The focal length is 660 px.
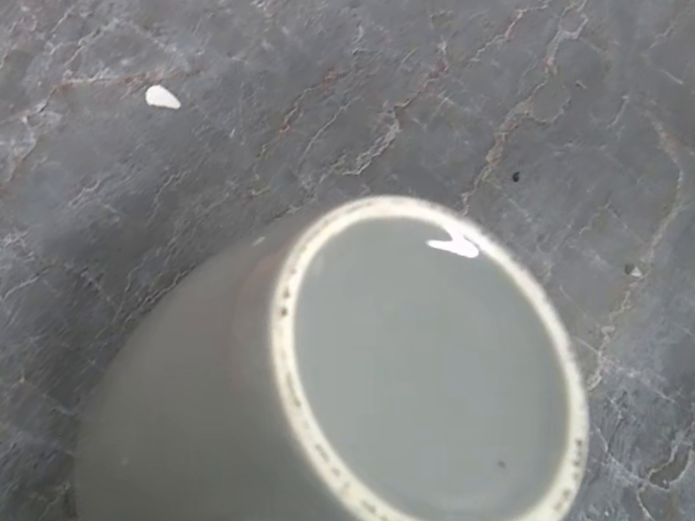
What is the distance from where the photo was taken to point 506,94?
0.310 meters

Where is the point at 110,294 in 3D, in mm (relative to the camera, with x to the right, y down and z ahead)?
(-71, 9, 188)

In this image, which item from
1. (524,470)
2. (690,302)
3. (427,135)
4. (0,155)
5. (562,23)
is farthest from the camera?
(562,23)

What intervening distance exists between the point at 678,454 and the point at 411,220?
0.200 meters

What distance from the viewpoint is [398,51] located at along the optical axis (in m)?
0.290

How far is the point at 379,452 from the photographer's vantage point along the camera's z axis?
0.095m

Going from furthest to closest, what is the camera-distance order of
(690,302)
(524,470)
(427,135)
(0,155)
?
(690,302) → (427,135) → (0,155) → (524,470)

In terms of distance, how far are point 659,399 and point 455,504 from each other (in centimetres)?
20.5

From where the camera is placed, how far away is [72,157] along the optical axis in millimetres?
199

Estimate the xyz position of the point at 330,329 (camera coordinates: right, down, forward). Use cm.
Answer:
(-0.3, 0.9, 10.0)

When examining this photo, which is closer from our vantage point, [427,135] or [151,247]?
[151,247]

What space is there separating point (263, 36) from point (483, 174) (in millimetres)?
99

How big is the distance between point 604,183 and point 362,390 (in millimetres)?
240

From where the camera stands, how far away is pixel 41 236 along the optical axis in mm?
183

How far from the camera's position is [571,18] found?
0.353 metres

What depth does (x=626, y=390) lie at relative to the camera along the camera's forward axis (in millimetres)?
273

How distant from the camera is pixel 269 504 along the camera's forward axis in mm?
92

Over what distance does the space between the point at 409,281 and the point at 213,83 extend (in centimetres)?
15.3

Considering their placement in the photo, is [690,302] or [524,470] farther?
[690,302]

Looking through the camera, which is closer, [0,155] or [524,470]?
[524,470]

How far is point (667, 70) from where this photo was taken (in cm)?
37.0

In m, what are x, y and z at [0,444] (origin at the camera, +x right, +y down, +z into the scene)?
(-0.090, 0.046, 0.157)

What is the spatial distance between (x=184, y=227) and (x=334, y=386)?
127mm
